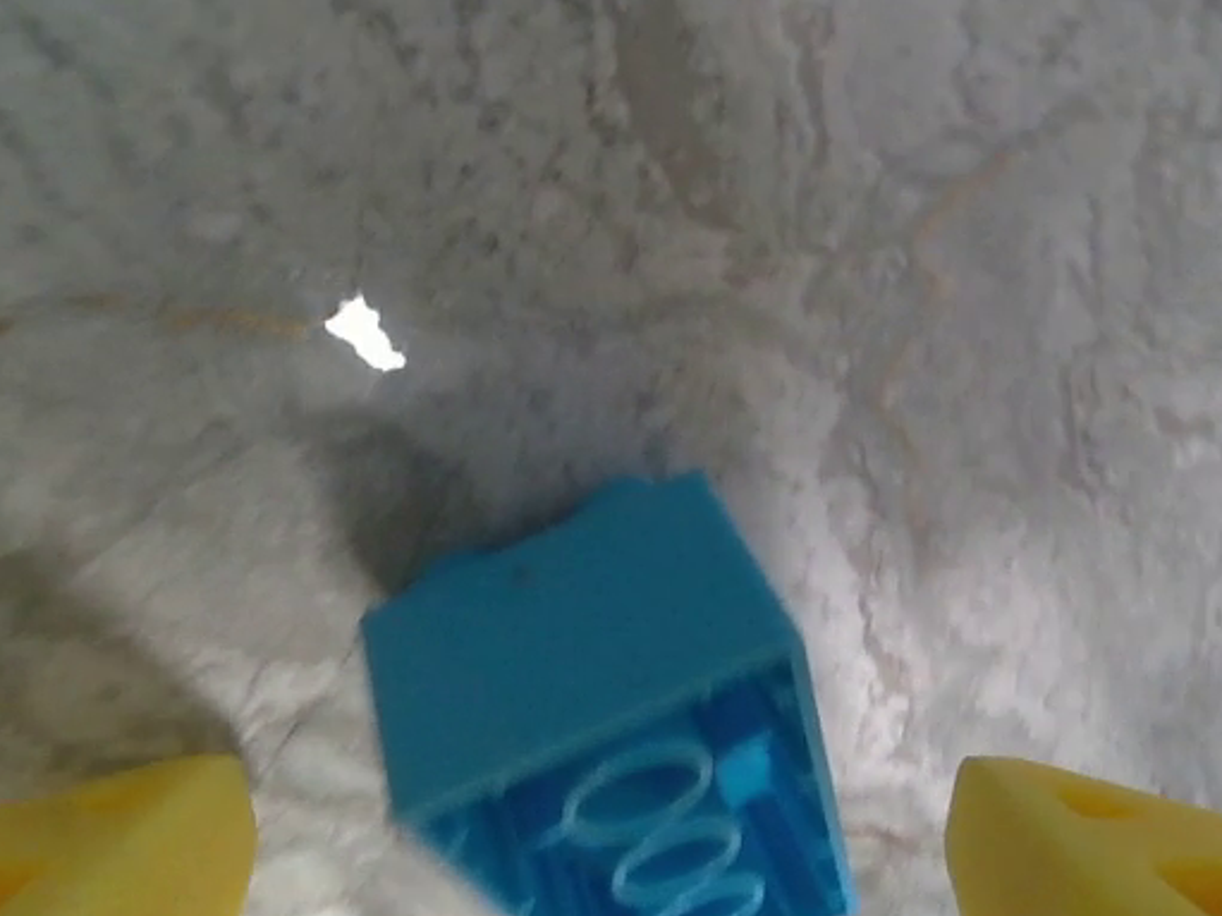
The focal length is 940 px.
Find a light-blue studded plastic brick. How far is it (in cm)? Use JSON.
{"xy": [599, 718], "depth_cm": 6.6}
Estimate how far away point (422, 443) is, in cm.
7.4
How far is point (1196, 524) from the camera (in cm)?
12.4
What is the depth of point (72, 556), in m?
0.07
